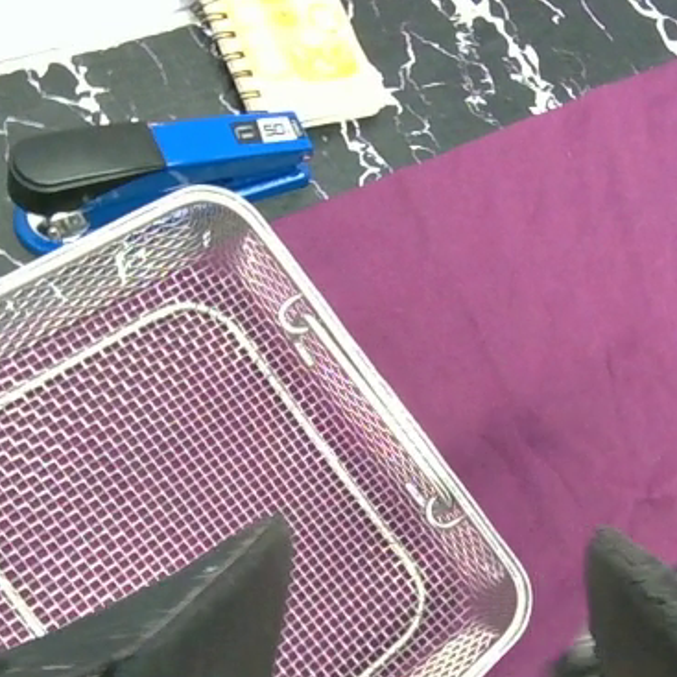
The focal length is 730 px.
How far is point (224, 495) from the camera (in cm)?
36.2
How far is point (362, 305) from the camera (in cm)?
40.5
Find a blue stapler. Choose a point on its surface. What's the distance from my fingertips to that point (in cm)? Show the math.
Where the fingertips would meet: pixel (433, 536), depth ≈ 14.9 cm
Blue stapler: pixel (76, 179), depth ≈ 31.4 cm
Ahead = object depth − fingertip depth = 31.4 − 14.9 = 16.5 cm
Right of the fingertips ≈ -15.9 cm
Down from the fingertips ≈ -13.5 cm
Distance = √(ahead² + right² + down²) = √(16.5² + (-15.9)² + (-13.5)²) = 26.6 cm
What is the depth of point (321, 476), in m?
0.379
